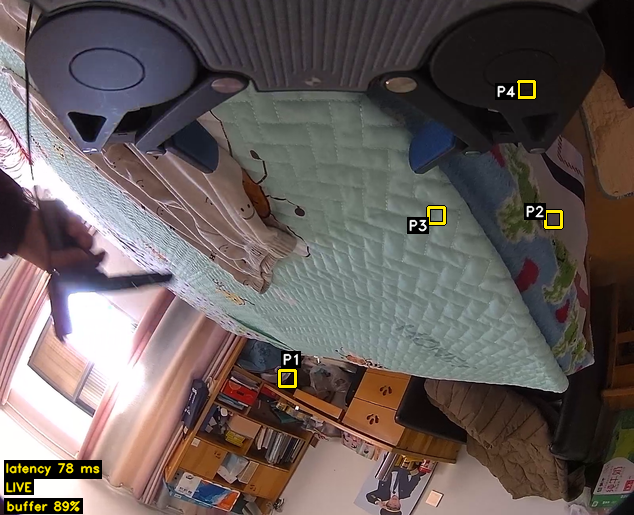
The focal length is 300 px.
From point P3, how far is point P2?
About 15cm.
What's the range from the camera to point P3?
About 17cm.
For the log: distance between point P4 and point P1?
About 242cm.
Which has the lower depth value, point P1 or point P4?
Point P4.
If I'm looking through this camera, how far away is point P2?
About 21cm.
